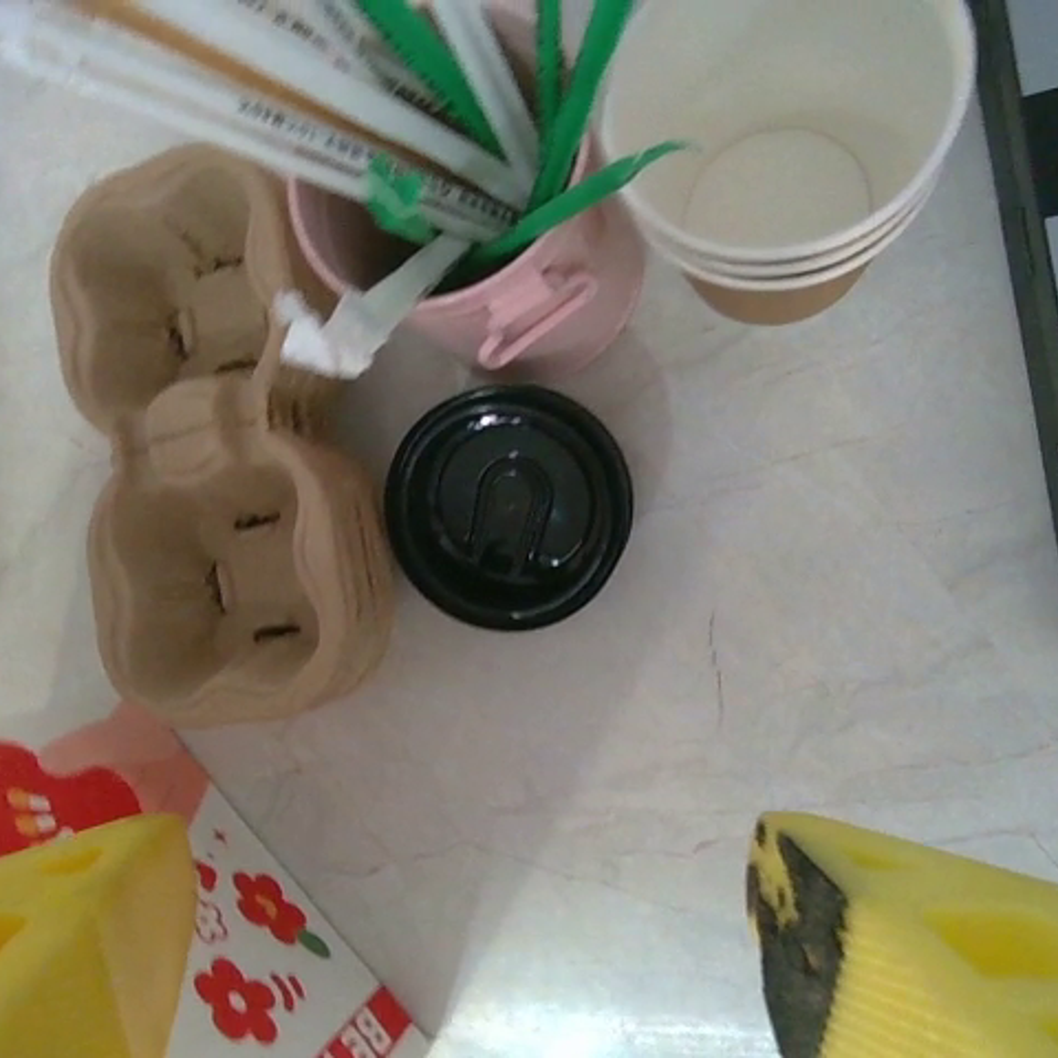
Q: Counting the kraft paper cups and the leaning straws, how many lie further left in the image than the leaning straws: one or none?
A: none
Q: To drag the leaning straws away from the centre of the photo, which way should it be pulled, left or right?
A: left
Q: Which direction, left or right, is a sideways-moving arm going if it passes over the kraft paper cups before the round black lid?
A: left
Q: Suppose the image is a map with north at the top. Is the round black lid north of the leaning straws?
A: no
